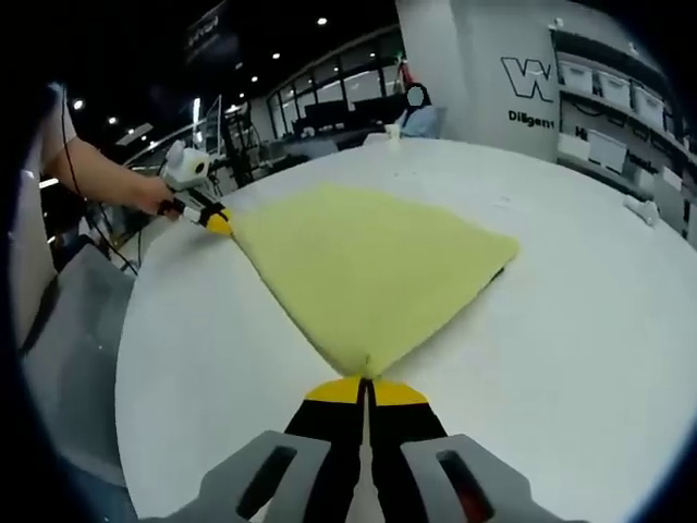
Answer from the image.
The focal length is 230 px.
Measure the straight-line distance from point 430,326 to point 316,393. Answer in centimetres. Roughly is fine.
About 9 centimetres.
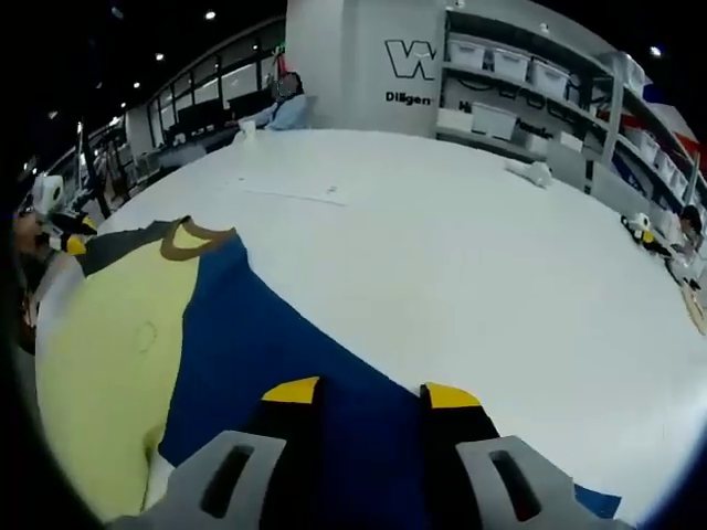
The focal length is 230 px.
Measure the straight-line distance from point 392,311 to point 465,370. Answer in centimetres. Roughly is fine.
About 6 centimetres.
